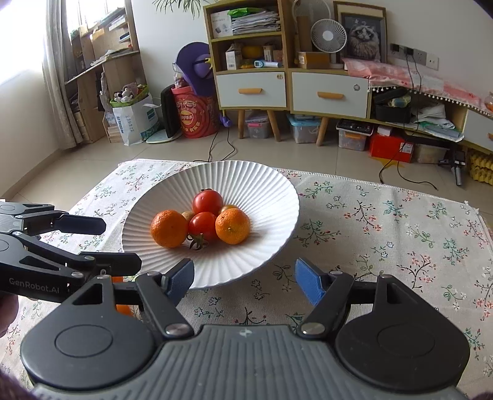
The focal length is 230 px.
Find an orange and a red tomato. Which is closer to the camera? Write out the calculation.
Orange: at (231, 222), depth ~ 22.5 cm
Red tomato: at (208, 200), depth ~ 26.9 cm
Compare the depths: 22.5 < 26.9
Closer: orange
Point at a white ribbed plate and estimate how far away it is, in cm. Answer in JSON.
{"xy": [249, 185], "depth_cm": 30.0}
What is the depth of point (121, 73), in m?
1.31
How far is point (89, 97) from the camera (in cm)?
156.2
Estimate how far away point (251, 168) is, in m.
0.31
